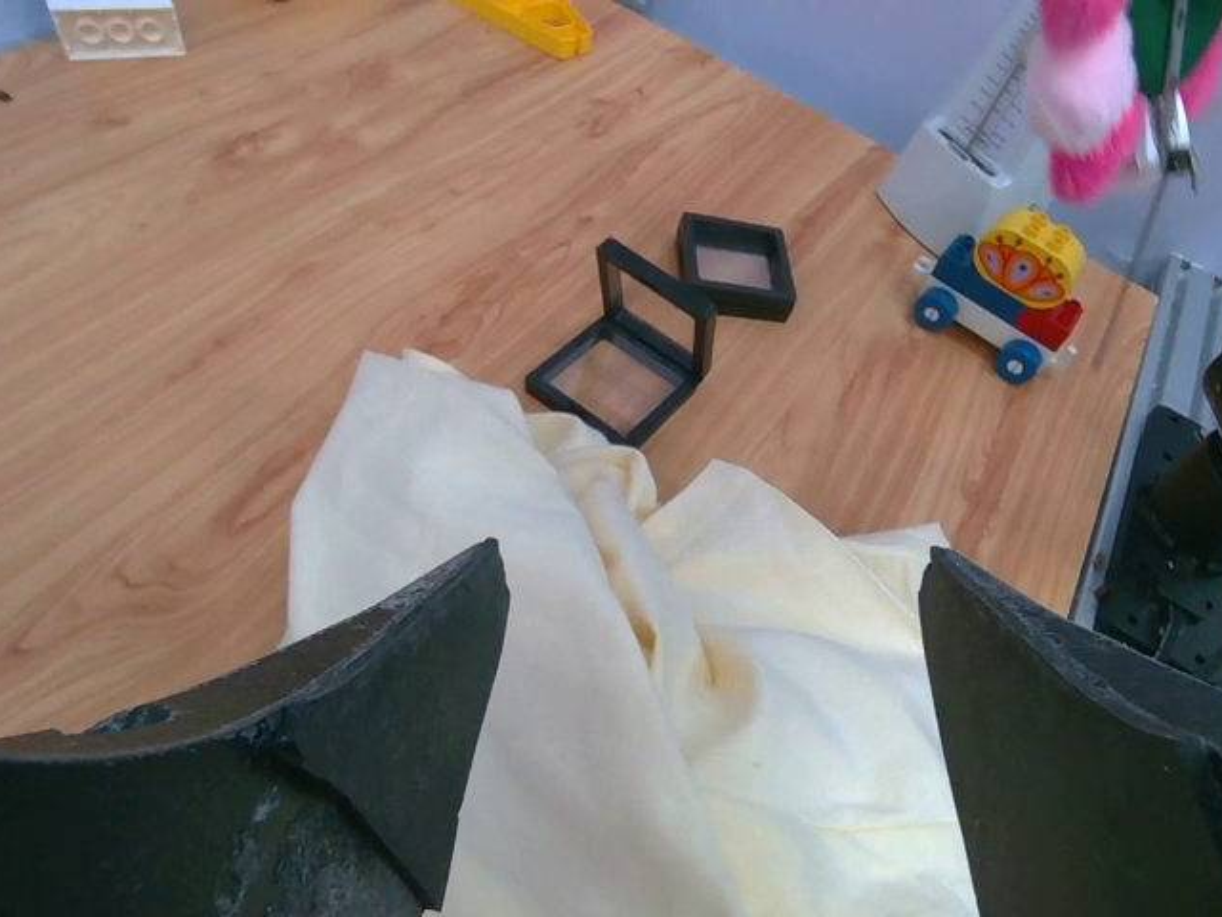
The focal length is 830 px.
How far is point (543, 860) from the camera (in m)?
0.23
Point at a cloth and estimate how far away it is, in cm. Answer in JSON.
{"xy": [709, 778], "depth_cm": 23.0}
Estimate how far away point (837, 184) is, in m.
0.63
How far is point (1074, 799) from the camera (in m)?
0.09
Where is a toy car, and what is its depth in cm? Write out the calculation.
Pixel: (1001, 277)
Edges: (980, 240), (1038, 370)
Apparent span = √((1038 − 980)² + (370 − 240)²) = 142 px
Real span ≈ 9.1 cm
Distance = focal length × real span / apparent span = 830 × 9.1 / 142 = 53.2 cm
